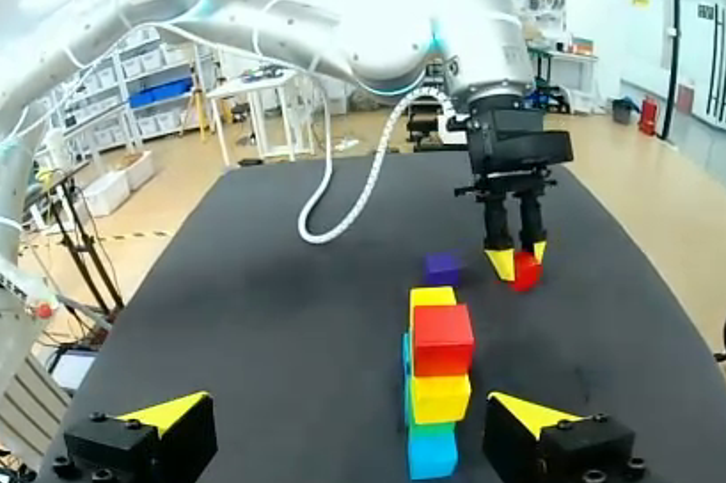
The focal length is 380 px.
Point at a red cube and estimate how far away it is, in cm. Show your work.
Pixel: (444, 334)
Endpoints: (442, 306), (442, 375)
Span in pixels = 375 − 306 = 69 px
Physical span ≈ 3.8 cm
Distance from the camera = focal length × physical span ÷ span in pixels = 380 × 3.8 ÷ 69 = 20.9 cm
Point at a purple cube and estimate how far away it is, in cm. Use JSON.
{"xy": [444, 267], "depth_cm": 37.8}
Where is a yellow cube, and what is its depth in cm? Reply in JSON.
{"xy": [441, 400], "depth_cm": 19.7}
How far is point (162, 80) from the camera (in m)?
3.855
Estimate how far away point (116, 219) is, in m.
2.433
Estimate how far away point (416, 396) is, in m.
0.199
